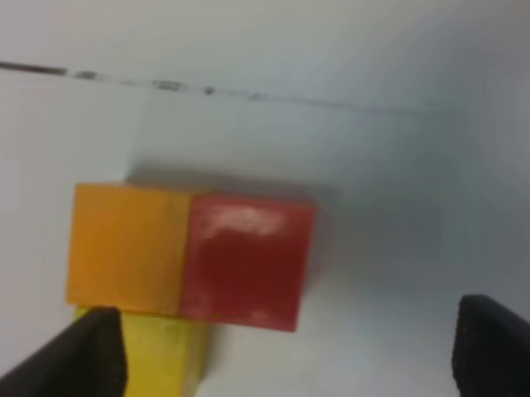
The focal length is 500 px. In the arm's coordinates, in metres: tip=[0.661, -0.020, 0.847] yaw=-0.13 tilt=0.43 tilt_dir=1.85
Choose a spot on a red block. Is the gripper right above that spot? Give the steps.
Red block: at (249, 243)
Going straight down, the gripper lands at: (292, 294)
Gap right in the picture ~ -0.013 m
Gap up in the picture ~ 0.015 m
Picture right, in the arm's axes = (cos(yaw), sin(yaw)) = (cos(-0.13), sin(-0.13)) = (0.992, -0.130)
Picture up, in the arm's axes = (-sin(yaw), cos(yaw)) = (0.130, 0.992)
Move = gap right * picture right + gap up * picture up = -0.013 * (0.992, -0.130) + 0.015 * (0.130, 0.992) = (-0.011, 0.017) m
New position = tip + move = (0.661, -0.020) + (-0.011, 0.017) = (0.650, -0.003) m
Length of the move = sqrt((-0.011)**2 + 0.017**2) = 0.02025 m
Lined up (within 0.02 m)? 0.02025 >= 0.02, so no
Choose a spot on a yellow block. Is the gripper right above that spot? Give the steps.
Yellow block: at (164, 346)
Going straight down, the gripper lands at: (292, 294)
Gap right in the picture ~ -0.040 m
Gap up in the picture ~ -0.017 m
Picture right, in the arm's axes = (cos(yaw), sin(yaw)) = (cos(-0.13), sin(-0.13)) = (0.992, -0.130)
Picture up, in the arm's axes = (-sin(yaw), cos(yaw)) = (0.130, 0.992)
Move = gap right * picture right + gap up * picture up = -0.040 * (0.992, -0.130) + (-0.017) * (0.130, 0.992) = (-0.042, -0.012) m
New position = tip + move = (0.661, -0.020) + (-0.042, -0.012) = (0.619, -0.032) m
Length of the move = sqrt((-0.042)**2 + (-0.012)**2) = 0.044 m
Lined up (within 0.02 m)? 0.044 >= 0.02, so no
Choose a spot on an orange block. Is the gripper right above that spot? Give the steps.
Orange block: at (129, 229)
Going straight down, the gripper lands at: (292, 294)
Gap right in the picture ~ -0.051 m
Gap up in the picture ~ 0.020 m
Picture right, in the arm's axes = (cos(yaw), sin(yaw)) = (cos(-0.13), sin(-0.13)) = (0.992, -0.130)
Picture up, in the arm's axes = (-sin(yaw), cos(yaw)) = (0.130, 0.992)
Move = gap right * picture right + gap up * picture up = -0.051 * (0.992, -0.130) + 0.020 * (0.130, 0.992) = (-0.048, 0.026) m
New position = tip + move = (0.661, -0.020) + (-0.048, 0.026) = (0.613, 0.006) m
Length of the move = sqrt((-0.048)**2 + 0.026**2) = 0.055 m
Lined up (within 0.02 m)? 0.055 >= 0.02, so no
